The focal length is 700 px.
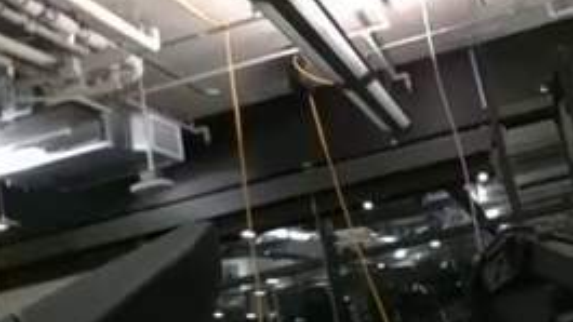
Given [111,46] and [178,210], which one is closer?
[111,46]

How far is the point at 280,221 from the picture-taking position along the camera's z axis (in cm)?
541.3

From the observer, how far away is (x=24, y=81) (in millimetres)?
4565

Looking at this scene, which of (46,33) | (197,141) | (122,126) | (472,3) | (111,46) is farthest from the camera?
(197,141)

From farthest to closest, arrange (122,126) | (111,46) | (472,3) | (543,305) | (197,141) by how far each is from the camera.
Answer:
(197,141) > (122,126) > (472,3) > (111,46) > (543,305)

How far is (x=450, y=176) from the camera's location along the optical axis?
5.146 meters

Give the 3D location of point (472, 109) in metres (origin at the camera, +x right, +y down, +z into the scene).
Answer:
(1.429, -0.397, 5.231)

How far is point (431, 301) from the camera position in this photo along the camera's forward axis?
4.911 m

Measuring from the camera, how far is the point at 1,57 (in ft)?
13.988

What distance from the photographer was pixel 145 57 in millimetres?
4761

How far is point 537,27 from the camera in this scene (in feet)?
17.055

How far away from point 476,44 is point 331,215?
69.00 inches

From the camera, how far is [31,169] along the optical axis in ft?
18.142

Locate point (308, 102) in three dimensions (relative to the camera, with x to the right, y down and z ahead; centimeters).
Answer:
(18.8, -46.5, 561.9)

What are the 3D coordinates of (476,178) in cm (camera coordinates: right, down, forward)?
(142.0, 13.1, 508.7)

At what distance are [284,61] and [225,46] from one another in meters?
0.542

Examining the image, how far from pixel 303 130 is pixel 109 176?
1.548 metres

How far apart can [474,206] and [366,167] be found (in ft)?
2.874

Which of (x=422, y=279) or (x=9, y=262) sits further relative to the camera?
(x=9, y=262)

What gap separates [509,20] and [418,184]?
141.2 centimetres

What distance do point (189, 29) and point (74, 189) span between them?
2.042 m

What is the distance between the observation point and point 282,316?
5.171 m

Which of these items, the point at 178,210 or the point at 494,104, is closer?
the point at 494,104
